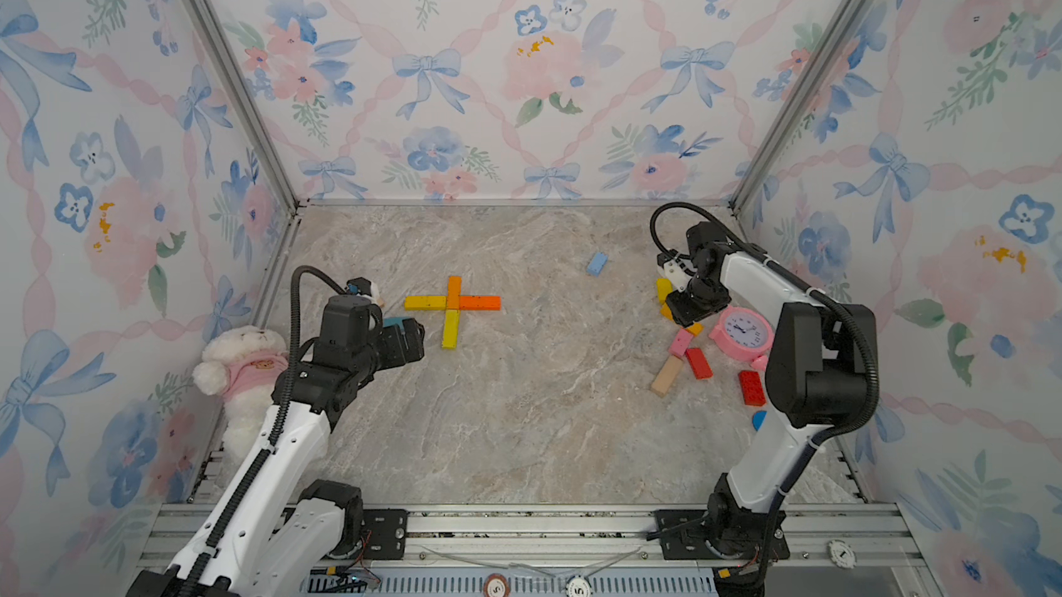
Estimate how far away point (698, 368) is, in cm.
93.4
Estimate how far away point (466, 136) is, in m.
1.115
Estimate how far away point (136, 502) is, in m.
0.721
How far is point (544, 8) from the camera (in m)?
0.892
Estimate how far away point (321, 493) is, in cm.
66.2
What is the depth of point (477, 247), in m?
1.137
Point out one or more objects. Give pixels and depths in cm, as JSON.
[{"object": "red-orange long block", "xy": [466, 302], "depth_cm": 102.2}, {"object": "amber orange long block", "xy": [456, 290], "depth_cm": 104.8}]
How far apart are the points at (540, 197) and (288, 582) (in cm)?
96.7
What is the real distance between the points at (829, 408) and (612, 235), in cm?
68.9
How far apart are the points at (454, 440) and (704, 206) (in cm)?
87.1
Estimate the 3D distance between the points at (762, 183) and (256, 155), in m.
1.226
